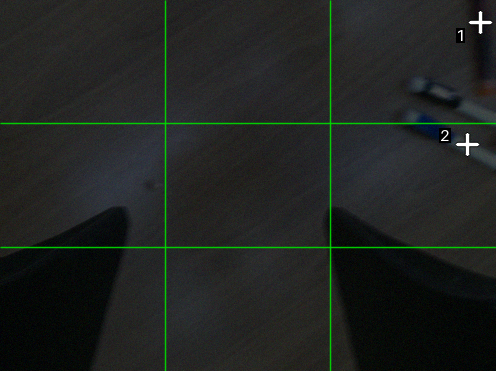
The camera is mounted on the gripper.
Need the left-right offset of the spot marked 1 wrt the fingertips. 7.2 in to the right.
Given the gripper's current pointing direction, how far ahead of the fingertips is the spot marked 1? 6.6 in.
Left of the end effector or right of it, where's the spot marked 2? Right.
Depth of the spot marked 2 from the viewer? 10.3 in.
